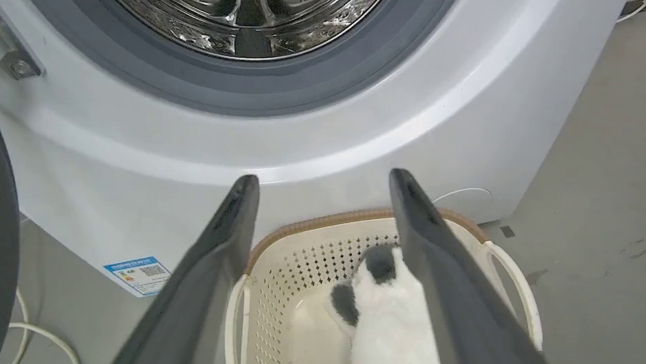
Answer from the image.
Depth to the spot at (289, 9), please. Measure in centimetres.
Roughly 60.5 cm.
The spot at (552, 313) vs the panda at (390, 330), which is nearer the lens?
The panda at (390, 330) is closer.
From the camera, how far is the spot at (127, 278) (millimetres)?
The spot at (127, 278) sits about 478 mm away.
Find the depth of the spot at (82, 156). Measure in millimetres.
302 mm.
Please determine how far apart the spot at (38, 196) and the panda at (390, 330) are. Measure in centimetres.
Best guess: 38.9 cm.
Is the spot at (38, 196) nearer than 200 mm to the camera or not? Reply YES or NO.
NO
